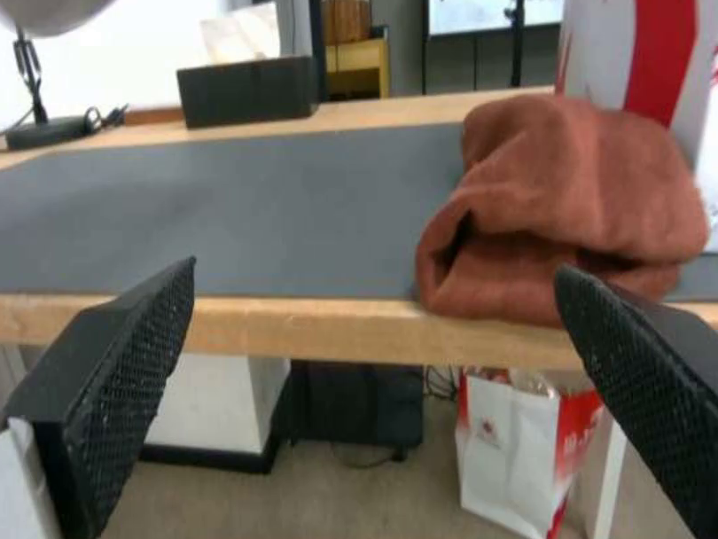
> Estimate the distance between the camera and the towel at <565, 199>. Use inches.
Along the camera's viewing axis, the towel at <565, 199> is 7.5 inches out.
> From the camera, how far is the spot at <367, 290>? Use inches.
The estimated depth of the spot at <367, 290> from the camera is 8.5 inches.
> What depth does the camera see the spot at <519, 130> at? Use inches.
The picture puts the spot at <519, 130> at a depth of 9.8 inches.
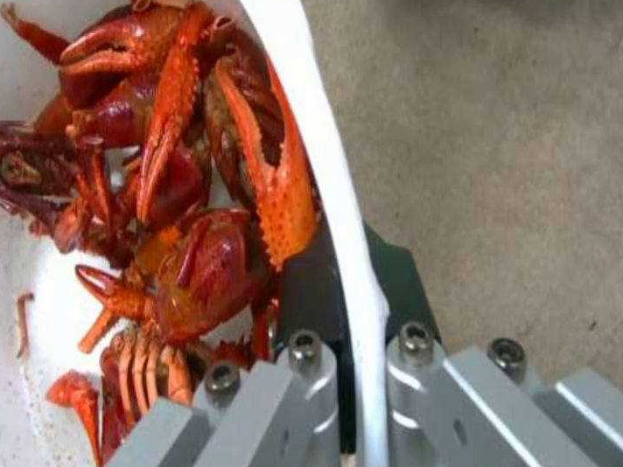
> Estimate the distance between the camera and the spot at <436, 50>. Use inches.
Along the camera's viewing axis, the spot at <436, 50> is 26.7 inches out.
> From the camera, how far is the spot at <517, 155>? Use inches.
The estimated depth of the spot at <517, 155> from the camera is 25.4 inches.
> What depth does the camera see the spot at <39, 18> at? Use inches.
The picture puts the spot at <39, 18> at a depth of 7.0 inches.
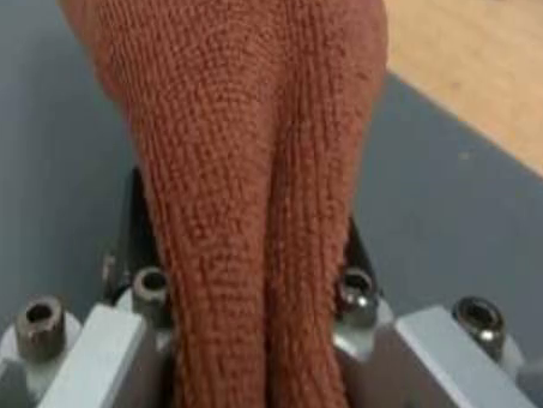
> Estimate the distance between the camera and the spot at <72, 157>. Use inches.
Along the camera's viewing axis, the spot at <72, 157> is 9.0 inches out.
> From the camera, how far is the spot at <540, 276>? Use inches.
The estimated depth of the spot at <540, 276> from the camera is 10.7 inches.
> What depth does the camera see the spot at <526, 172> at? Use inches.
The picture puts the spot at <526, 172> at a depth of 12.3 inches.
